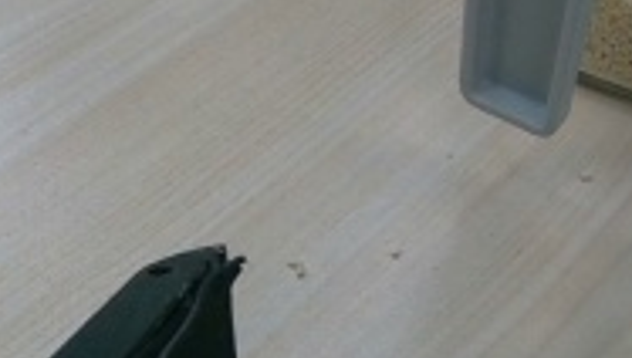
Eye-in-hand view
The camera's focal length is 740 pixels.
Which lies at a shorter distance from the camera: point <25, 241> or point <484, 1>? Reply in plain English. It's point <484, 1>.
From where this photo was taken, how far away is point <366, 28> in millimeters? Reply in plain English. It's roughly 198mm from the lens.
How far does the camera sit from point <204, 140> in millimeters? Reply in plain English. 181mm from the camera.
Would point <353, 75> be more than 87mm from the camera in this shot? yes
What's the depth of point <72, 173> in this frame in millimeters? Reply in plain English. 181mm or so.
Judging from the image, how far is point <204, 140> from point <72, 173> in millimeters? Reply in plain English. Somewhere around 31mm.
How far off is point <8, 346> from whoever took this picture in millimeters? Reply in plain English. The camera is 155mm from point <8, 346>.
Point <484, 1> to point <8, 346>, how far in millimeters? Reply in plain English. 115mm or so.
